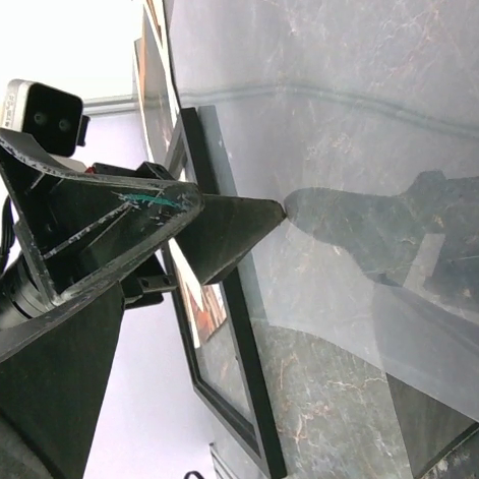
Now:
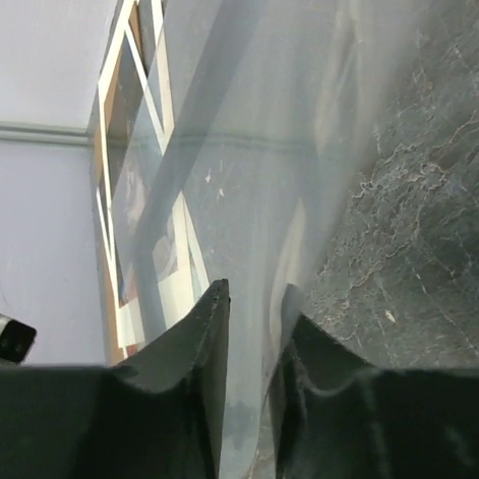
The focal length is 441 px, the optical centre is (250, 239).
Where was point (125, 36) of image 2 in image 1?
[143, 9]
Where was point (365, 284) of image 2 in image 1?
[321, 227]
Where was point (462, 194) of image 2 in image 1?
[361, 157]
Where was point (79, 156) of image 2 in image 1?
[131, 121]
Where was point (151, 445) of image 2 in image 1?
on the gripper
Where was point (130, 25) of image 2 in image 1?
out of view
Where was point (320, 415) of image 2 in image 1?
on the gripper
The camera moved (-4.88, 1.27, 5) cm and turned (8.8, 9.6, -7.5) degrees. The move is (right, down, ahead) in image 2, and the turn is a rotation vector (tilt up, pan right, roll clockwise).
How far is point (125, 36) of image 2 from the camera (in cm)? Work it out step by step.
In image 1: (143, 9)
Lens distortion: small
Corrected for the turn = (143, 9) rotated by (-8.8, -9.6, 7.5) degrees = (98, 64)
Parallax in y = 64 − 36 = 28 px
Pixels from centre = 64 − 239 = -175 px
Depth = (focal length × move down − pixels from centre × move ahead) ÷ parallax = (441 × 1.27 − (-175) × 5) ÷ 28 = (560.07 − (-875)) ÷ 28 = 1435.07 ÷ 28 = 51.3 cm
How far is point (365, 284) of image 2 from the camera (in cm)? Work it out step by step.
In image 1: (321, 227)
Lens distortion: small
Corrected for the turn = (321, 227) rotated by (-8.8, -9.6, 7.5) degrees = (243, 299)
Parallax in x = 243 − 365 = -122 px
Pixels from centre = 243 − 250 = -7 px
Depth = (focal length × move right − pixels from centre × move ahead) ÷ parallax = (441 × (-4.88) − (-7) × 5) ÷ (-122) = (-2152.08 − (-35)) ÷ (-122) = -2117.08 ÷ (-122) = 17.4 cm
